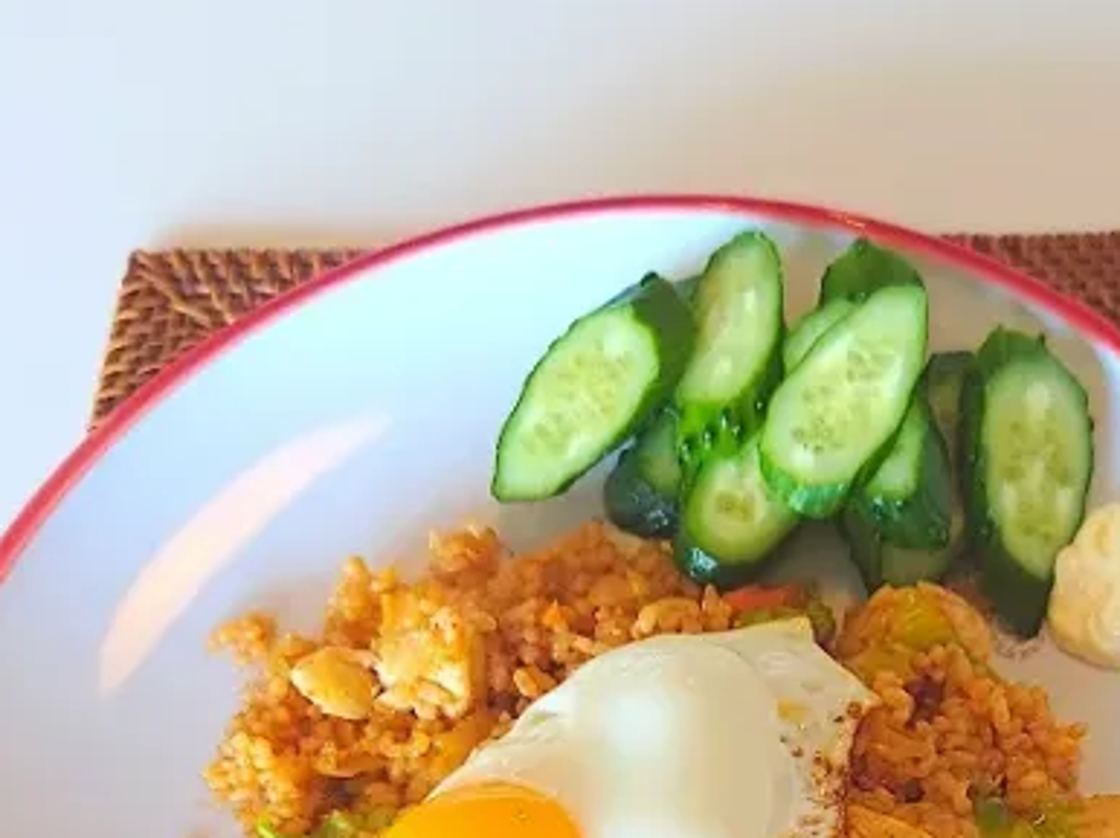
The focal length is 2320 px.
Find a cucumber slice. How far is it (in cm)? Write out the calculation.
Position in the image: (1022, 471)
Edges: (1022, 633), (1025, 337)
Size in the image = √((1025 - 1022)² + (633 - 337)²) = 296 px
Actual size ≈ 5.5 cm
Depth = focal length · actual size / size in the image = 2320 · 5.5 / 296 = 43.1 cm
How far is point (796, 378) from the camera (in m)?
0.428
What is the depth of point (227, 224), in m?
0.515
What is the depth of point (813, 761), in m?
0.403
